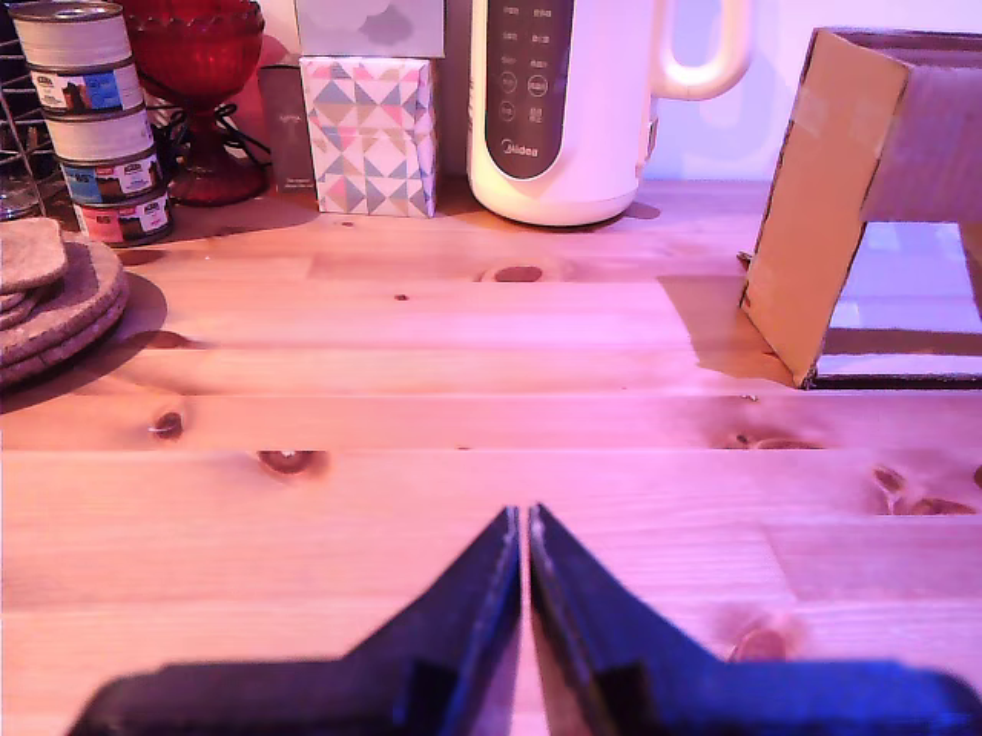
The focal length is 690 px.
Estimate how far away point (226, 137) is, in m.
0.616
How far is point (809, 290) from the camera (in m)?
0.384
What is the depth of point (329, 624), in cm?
26.3
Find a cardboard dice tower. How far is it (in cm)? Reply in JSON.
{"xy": [864, 290], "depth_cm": 42.5}
